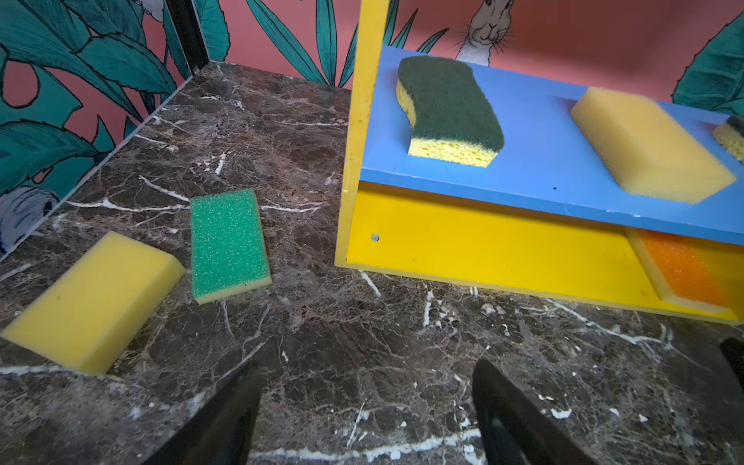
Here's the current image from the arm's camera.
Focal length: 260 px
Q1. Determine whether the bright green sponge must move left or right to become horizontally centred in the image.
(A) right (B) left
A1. A

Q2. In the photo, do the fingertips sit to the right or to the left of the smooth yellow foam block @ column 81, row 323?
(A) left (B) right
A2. B

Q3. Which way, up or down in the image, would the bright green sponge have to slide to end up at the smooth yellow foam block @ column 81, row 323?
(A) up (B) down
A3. B

